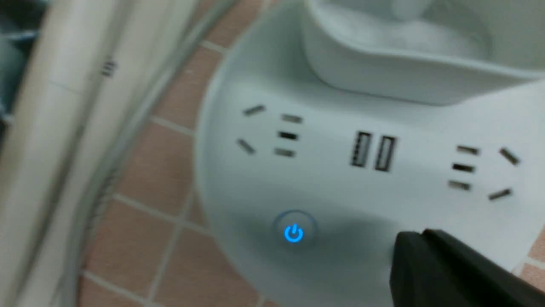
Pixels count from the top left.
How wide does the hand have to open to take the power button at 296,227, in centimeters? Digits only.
1.6

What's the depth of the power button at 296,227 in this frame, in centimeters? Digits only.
14.0

